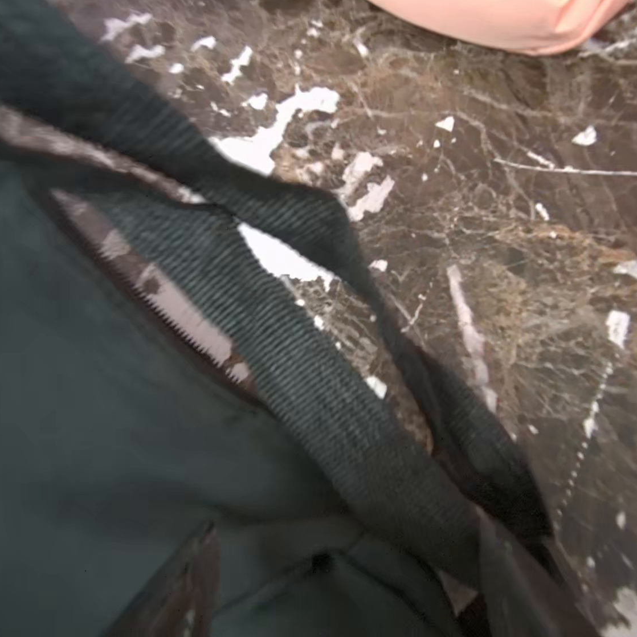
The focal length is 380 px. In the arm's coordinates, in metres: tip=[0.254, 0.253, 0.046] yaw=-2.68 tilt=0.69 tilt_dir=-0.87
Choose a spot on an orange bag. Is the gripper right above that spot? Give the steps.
Orange bag: at (514, 1)
Where the gripper would land: (381, 477)
Error right in the image ≈ 0.050 m
Error up in the image ≈ 0.152 m
Image right, in the arm's axes = (cos(yaw), sin(yaw)) = (cos(-2.68), sin(-2.68)) = (-0.895, -0.445)
Image up, in the arm's axes = (-sin(yaw), cos(yaw)) = (0.445, -0.895)
Move = error right × image right + error up × image up = 0.050 × (-0.895, -0.445) + 0.152 × (0.445, -0.895) = (0.023, -0.158) m
Target = tip + move = (0.254, 0.253) + (0.023, -0.158) = (0.277, 0.095) m
Length of the move = √(0.023² + (-0.158)²) = 0.160 m
Lined up (within 0.02 m)? 0.160 ≥ 0.02, so no
